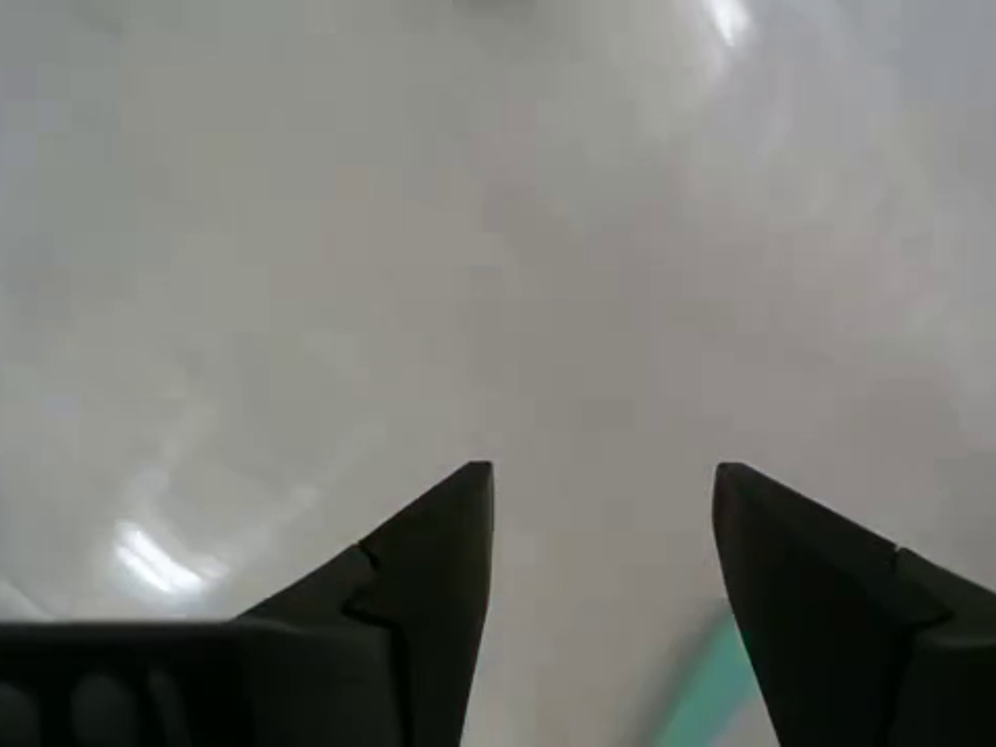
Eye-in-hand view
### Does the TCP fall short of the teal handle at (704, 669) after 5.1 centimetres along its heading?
yes

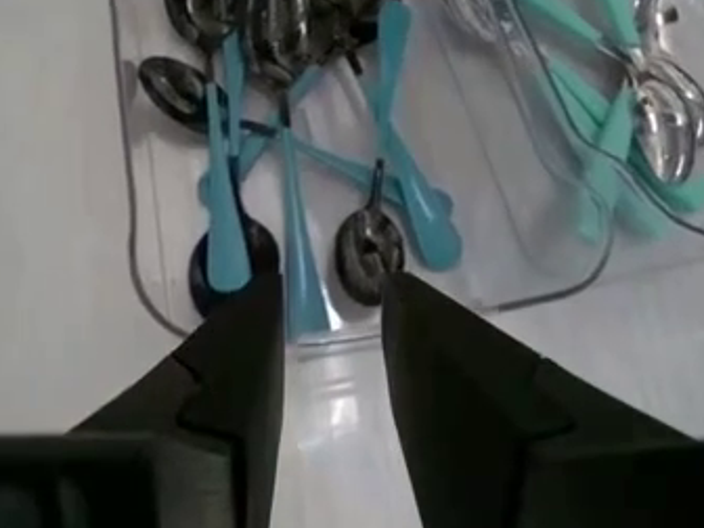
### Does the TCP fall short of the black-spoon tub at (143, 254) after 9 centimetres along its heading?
yes

